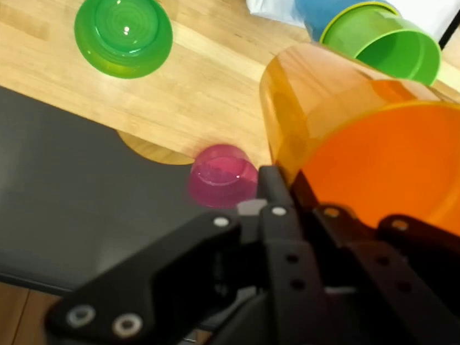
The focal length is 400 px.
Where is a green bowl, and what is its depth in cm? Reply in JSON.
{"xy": [123, 32], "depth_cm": 53.2}
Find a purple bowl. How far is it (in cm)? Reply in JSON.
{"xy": [223, 176], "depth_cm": 70.1}
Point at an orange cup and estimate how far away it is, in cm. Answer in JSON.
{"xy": [419, 158], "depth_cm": 20.8}
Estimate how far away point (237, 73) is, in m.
0.588
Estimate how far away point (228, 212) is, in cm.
12.4
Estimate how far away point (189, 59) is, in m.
0.568
